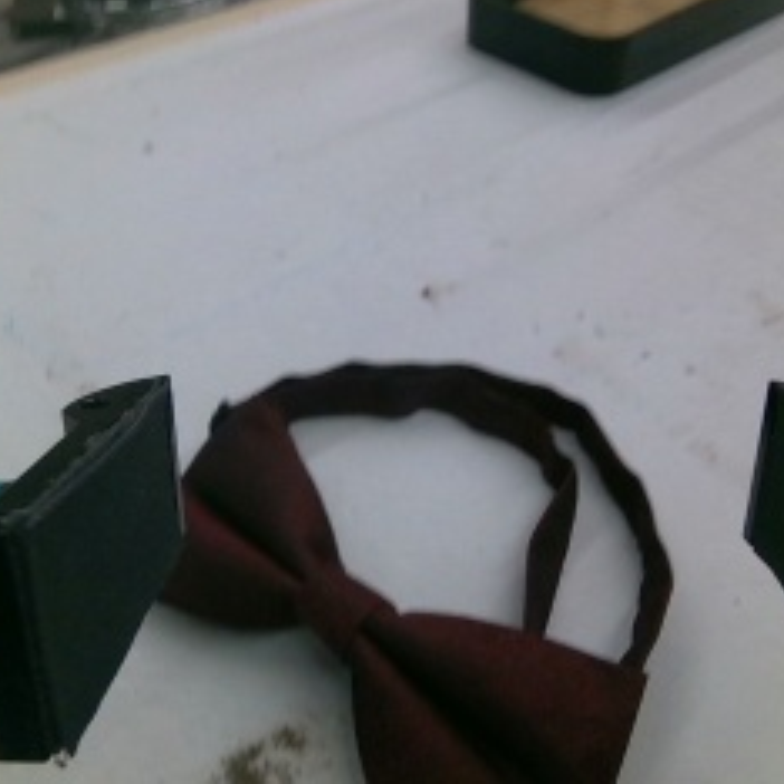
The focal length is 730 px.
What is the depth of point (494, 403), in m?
0.21
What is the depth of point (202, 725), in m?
0.16
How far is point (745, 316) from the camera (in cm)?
24.5
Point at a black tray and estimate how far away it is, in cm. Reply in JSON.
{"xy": [598, 55], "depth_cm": 33.5}
